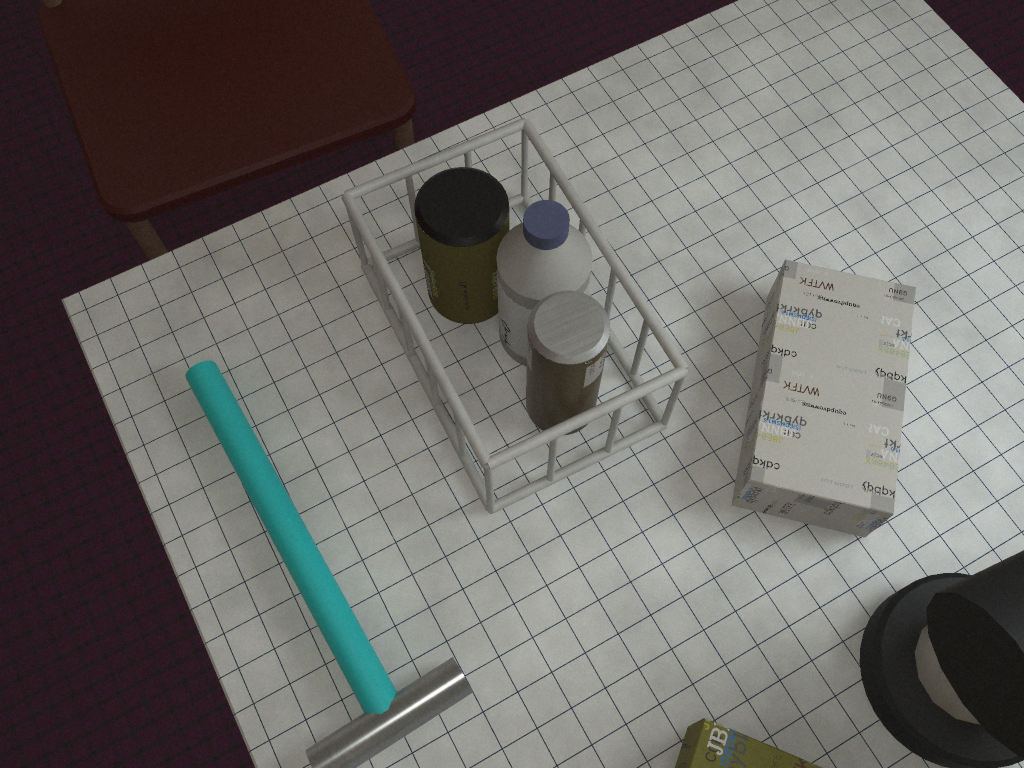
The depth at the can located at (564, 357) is 61.0 cm.
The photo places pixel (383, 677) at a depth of 63.9 cm.
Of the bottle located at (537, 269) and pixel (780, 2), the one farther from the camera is pixel (780, 2).
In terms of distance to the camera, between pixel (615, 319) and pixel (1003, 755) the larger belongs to pixel (615, 319).
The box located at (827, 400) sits 67.7 cm from the camera.
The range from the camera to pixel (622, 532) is 69.9 cm.
